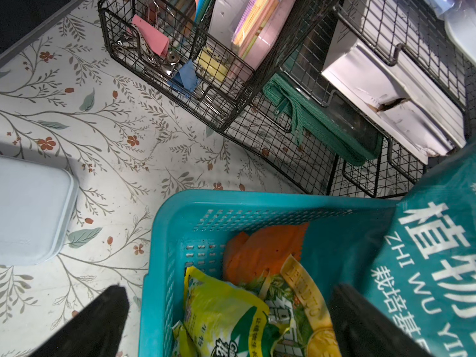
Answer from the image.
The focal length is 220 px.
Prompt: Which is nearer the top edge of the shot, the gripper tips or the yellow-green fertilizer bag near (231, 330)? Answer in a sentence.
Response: The gripper tips are nearer the top of the shot than the yellow-green fertilizer bag near (231, 330).

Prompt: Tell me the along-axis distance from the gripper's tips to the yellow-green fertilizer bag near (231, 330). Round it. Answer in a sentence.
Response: Projected onto the approach axis, the distance from the fingertips to the yellow-green fertilizer bag near (231, 330) comes to 4 centimetres.

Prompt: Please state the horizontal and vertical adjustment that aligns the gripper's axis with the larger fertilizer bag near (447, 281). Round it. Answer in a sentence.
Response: To center the larger fertilizer bag near (447, 281) on the tool axis, the gripper moves 14 centimetres to the right and 3 centimetres down.

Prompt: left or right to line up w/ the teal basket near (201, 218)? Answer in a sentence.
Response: Relative to my fingers, the teal basket near (201, 218) is on my left.

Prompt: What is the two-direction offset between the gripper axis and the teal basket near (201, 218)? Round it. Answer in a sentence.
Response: The in-plane displacement from the gripper axis to the teal basket near (201, 218) amounts to 3 centimetres to the left and 5 centimetres down.

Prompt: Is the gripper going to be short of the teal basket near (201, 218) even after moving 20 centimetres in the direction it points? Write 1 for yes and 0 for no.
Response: 0

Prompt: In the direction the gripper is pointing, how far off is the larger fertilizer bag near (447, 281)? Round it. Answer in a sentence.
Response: The approach-axis offset between the TCP and the larger fertilizer bag near (447, 281) is 3 centimetres.

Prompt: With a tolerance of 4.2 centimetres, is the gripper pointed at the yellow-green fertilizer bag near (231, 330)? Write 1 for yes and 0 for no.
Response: 0

